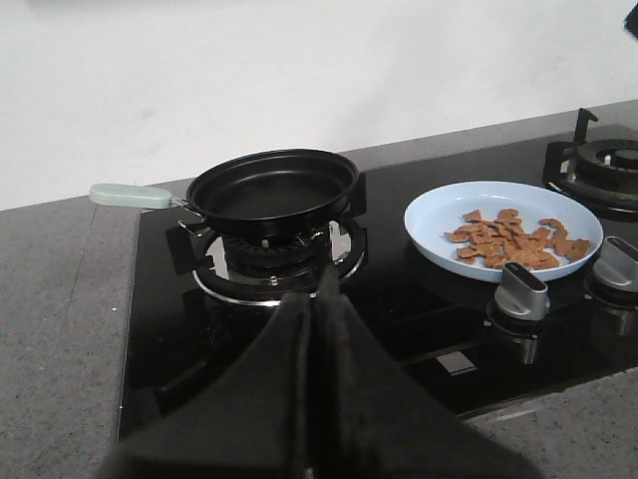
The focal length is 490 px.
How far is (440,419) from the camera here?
2.61 inches

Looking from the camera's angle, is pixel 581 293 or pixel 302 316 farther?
pixel 581 293

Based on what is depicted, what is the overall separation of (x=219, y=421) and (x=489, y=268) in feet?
1.285

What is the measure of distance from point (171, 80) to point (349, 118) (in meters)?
0.266

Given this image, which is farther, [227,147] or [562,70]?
[562,70]

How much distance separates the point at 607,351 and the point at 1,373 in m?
0.469

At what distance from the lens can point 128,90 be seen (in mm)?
654

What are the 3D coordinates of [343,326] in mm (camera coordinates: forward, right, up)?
(98, 5, -22)

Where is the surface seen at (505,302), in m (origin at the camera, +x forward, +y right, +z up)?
(0.394, 0.149, -0.069)

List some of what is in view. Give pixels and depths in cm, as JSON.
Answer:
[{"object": "meat", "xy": [512, 239], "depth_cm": 47.5}, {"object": "pale handle", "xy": [131, 195], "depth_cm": 40.8}]

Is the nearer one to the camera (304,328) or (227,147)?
(304,328)

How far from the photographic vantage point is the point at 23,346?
1.385ft

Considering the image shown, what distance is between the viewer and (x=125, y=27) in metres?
0.620

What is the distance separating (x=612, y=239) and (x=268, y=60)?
48.1 cm

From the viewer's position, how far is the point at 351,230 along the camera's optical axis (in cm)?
52.1

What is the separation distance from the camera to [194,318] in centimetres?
43.1

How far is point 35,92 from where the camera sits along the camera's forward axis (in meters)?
0.624

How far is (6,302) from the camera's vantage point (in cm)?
48.3
